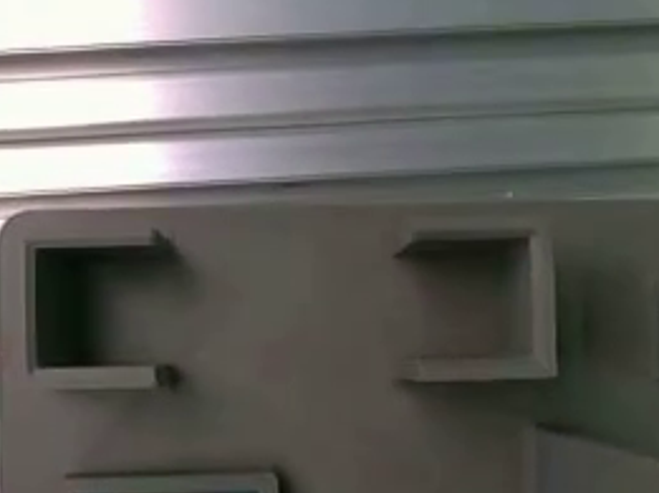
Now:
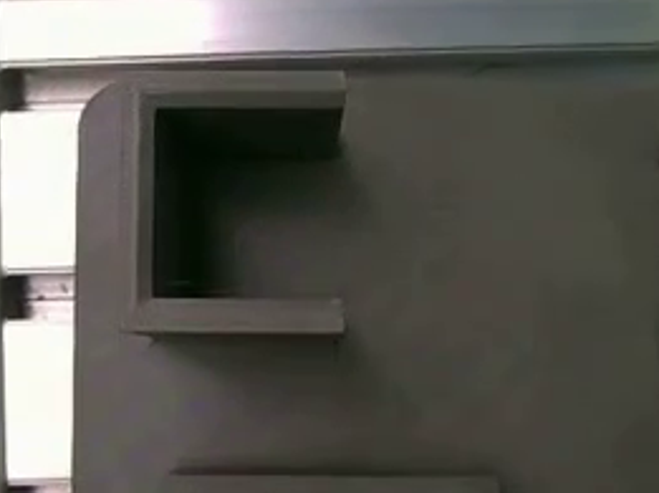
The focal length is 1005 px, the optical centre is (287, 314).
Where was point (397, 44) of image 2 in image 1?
[216, 177]
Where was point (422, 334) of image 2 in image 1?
[234, 379]
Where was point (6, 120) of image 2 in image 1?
out of view
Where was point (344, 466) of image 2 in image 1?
[183, 469]
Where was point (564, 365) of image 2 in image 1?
[331, 397]
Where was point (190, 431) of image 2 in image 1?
[78, 448]
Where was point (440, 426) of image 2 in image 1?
[248, 440]
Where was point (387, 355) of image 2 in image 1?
[211, 393]
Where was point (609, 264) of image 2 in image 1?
[360, 327]
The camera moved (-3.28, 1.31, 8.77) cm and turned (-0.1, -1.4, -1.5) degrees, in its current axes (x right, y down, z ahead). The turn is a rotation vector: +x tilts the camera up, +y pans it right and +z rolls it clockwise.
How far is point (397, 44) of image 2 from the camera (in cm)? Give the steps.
Match in image 1: (216, 177)
Lens distortion: small
Without the rotation = (216, 177) rotated by (0.1, 1.4, 1.5) degrees = (244, 174)
Shift in x = 244 − 397 = -153 px
Pixels from centre = 244 − 287 = -43 px
Depth = (focal length × move right − pixels from centre × move ahead) / shift = (1005 × (-3.28) − (-43) × 8.77) / (-153) = (-3296.4 − (-377.11)) / (-153) = -2919.29 / (-153) = 19.1 cm
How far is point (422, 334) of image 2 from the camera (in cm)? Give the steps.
Match in image 1: (234, 379)
Lens distortion: small
Without the rotation = (234, 379) rotated by (0.1, 1.4, 1.5) degrees = (257, 376)
Shift in x = 257 − 422 = -165 px
Pixels from centre = 257 − 287 = -30 px
Depth = (focal length × move right − pixels from centre × move ahead) / shift = (1005 × (-3.28) − (-30) × 8.77) / (-165) = (-3296.4 − (-263.1)) / (-165) = -3033.3 / (-165) = 18.4 cm
